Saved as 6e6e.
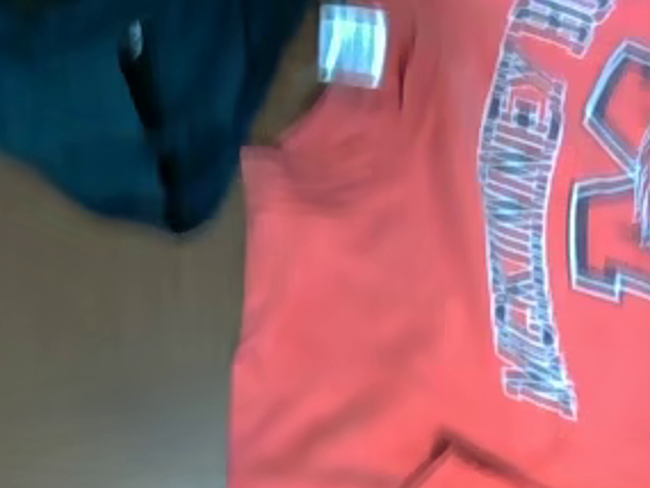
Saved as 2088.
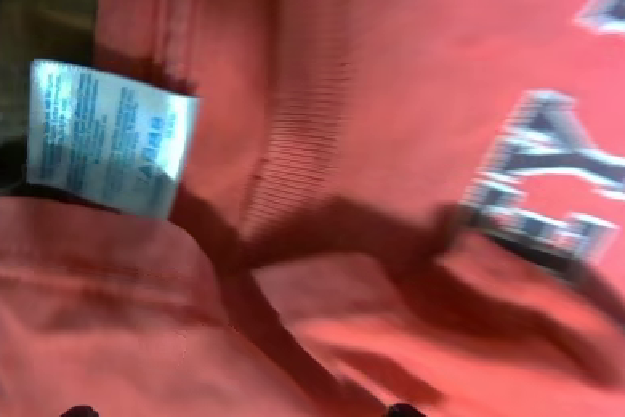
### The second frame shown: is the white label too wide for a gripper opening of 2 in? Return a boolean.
false

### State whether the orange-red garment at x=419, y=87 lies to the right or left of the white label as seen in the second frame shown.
right

